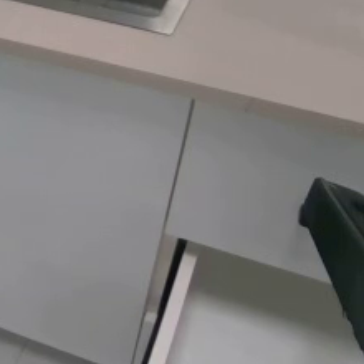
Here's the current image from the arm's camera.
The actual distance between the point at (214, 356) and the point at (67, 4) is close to 0.52 meters.
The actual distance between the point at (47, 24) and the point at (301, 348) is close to 0.58 meters.
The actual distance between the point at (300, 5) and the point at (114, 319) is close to 0.52 meters.
